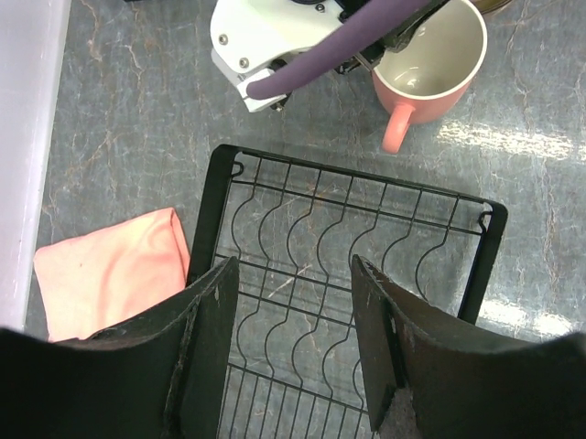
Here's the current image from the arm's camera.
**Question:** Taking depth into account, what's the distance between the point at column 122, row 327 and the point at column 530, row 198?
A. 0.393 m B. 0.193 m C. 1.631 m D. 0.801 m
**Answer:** A

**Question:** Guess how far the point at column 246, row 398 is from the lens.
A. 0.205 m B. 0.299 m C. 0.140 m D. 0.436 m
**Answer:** D

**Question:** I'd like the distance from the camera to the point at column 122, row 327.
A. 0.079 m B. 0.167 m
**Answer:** A

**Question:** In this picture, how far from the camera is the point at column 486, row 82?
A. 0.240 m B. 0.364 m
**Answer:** B

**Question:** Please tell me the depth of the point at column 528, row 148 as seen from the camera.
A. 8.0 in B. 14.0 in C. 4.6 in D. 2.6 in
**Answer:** B

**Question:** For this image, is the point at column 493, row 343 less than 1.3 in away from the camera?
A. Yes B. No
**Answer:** B

